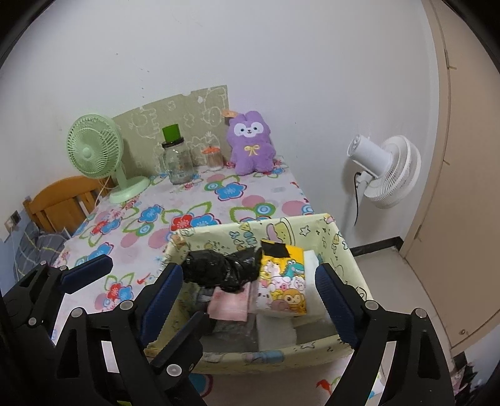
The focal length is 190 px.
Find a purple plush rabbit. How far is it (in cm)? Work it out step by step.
Position in the image: (251, 143)
Endpoints: (230, 146), (271, 140)
Apparent size = √((271 − 230)² + (146 − 140)²) = 41 px
Physical size ≈ 12.9 cm
Depth = focal length × physical size ÷ apparent size = 190 × 12.9 ÷ 41 = 59.8 cm
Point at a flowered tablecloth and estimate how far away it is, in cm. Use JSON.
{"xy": [200, 215], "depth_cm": 42.6}
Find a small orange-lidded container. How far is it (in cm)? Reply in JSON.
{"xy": [212, 157], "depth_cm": 60.6}
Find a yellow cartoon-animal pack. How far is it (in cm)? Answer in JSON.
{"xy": [284, 280], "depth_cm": 16.8}
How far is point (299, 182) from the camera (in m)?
0.769
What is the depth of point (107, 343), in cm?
18.3
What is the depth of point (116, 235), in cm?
40.4
